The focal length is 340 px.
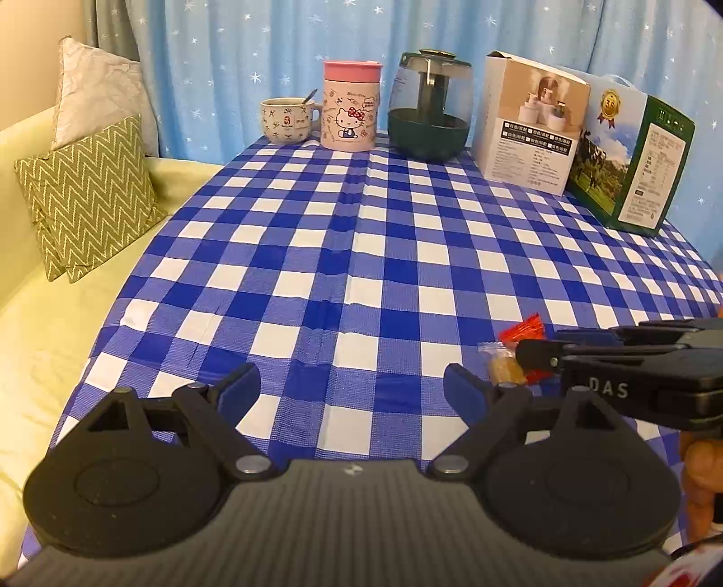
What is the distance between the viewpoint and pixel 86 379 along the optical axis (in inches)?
6.76

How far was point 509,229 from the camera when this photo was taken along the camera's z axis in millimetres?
330

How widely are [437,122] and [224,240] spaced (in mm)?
344

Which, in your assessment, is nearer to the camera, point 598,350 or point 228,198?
point 598,350

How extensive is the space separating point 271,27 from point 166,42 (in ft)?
1.345

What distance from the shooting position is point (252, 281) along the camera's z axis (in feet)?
0.825

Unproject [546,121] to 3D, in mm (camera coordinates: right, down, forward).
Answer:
(262, -221, 361)

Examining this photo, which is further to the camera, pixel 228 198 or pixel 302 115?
pixel 302 115

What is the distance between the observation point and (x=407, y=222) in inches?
12.71

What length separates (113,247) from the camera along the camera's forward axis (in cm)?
78.3

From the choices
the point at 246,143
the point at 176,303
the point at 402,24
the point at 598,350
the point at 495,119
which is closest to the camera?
the point at 598,350

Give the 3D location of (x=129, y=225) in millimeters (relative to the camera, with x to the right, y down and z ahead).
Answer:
(-644, -172, 814)

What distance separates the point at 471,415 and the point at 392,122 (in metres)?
0.449

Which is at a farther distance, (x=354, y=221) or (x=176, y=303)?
(x=354, y=221)

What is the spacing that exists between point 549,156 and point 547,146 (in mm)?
16

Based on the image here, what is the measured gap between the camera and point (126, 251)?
2.638 ft

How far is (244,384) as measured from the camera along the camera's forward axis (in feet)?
0.382

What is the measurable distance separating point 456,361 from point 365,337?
61mm

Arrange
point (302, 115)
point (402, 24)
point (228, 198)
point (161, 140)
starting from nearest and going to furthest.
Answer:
point (228, 198)
point (302, 115)
point (402, 24)
point (161, 140)

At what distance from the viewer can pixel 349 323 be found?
227 millimetres

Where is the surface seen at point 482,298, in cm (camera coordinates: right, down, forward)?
(10.2, 1.0, 25.1)

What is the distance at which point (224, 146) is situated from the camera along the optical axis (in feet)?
3.080

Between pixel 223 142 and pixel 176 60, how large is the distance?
328 mm
